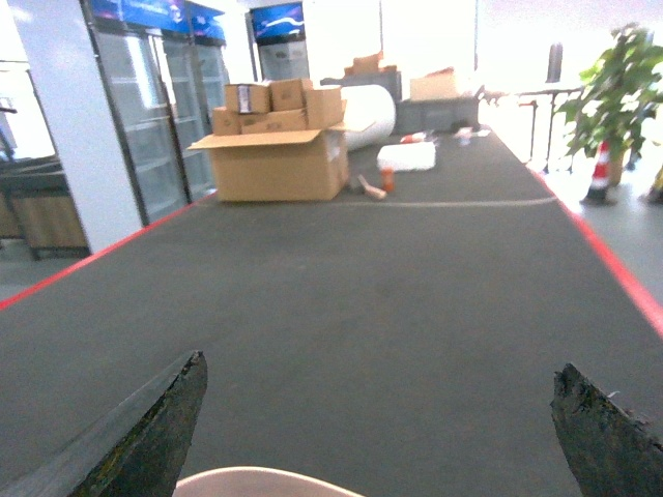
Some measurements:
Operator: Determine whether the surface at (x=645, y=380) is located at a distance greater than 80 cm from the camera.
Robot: no
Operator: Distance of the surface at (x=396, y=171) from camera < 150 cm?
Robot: no
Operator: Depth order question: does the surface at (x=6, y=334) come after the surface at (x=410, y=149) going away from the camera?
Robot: no
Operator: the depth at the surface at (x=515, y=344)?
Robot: 63.2 cm
